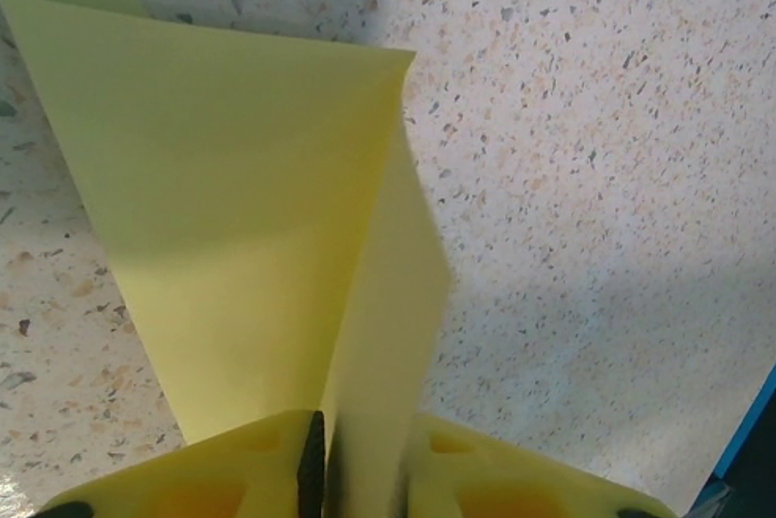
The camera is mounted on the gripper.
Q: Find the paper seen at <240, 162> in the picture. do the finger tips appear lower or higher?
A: The finger tips are lower in the picture.
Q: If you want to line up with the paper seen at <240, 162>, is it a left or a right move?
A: Should be left.
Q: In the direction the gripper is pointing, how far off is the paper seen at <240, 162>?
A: Around 4.7 centimeters to go.
